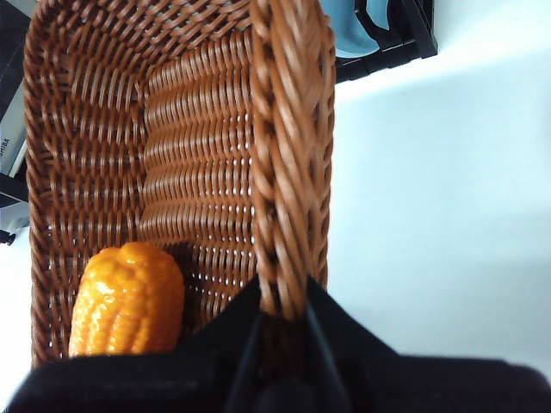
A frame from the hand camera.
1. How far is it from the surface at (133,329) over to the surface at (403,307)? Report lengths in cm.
22.2 centimetres.
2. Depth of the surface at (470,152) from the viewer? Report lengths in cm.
34.5 centimetres.
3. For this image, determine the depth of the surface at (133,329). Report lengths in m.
0.186 metres.
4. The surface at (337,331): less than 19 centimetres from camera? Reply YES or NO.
YES.
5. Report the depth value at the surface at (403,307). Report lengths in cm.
32.4 centimetres.
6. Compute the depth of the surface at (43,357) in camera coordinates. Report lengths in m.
0.211 metres.
